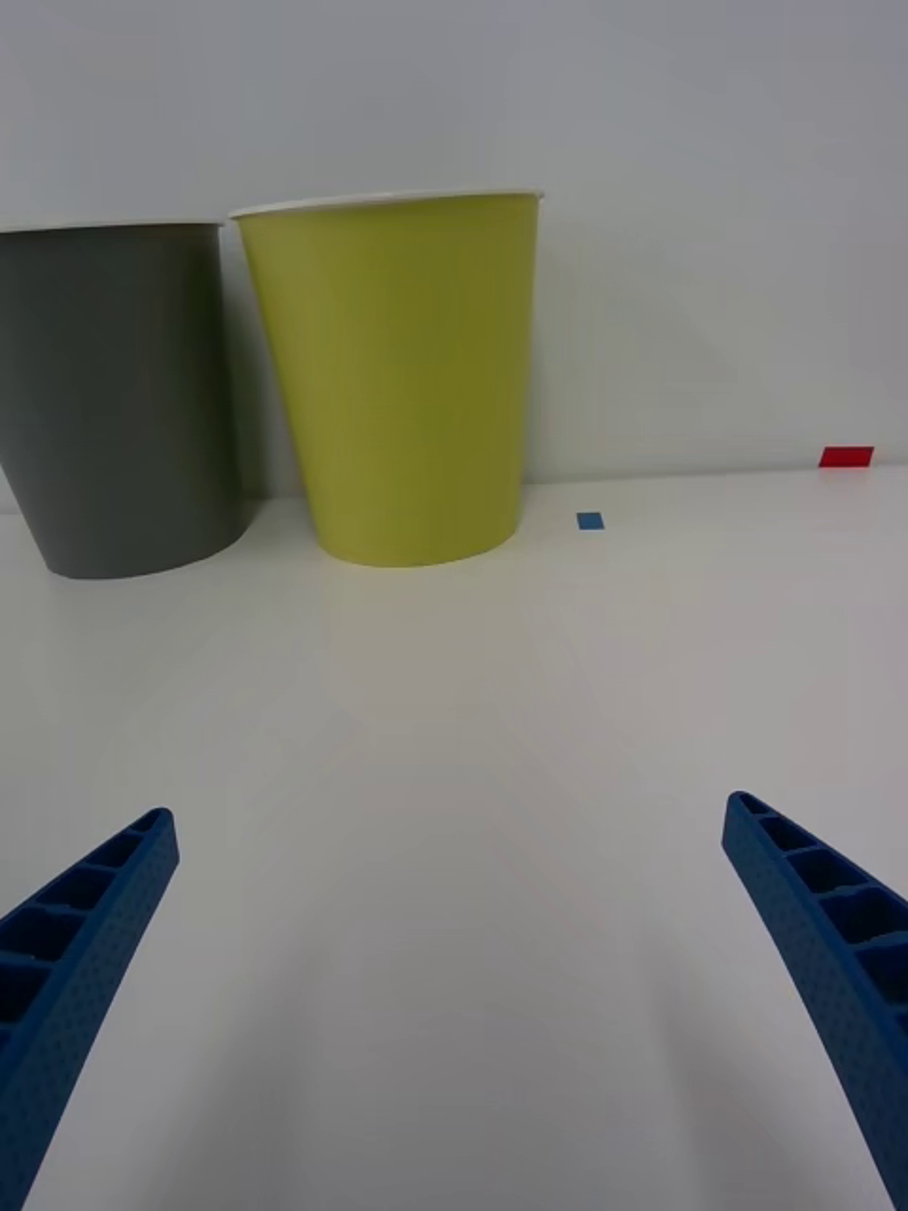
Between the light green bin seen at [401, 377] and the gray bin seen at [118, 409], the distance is 0.192 metres.
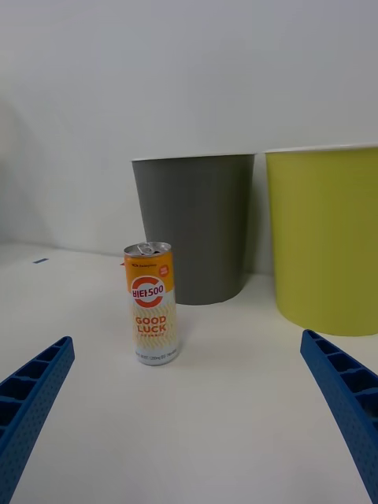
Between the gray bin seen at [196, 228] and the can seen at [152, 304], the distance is 0.161 metres.
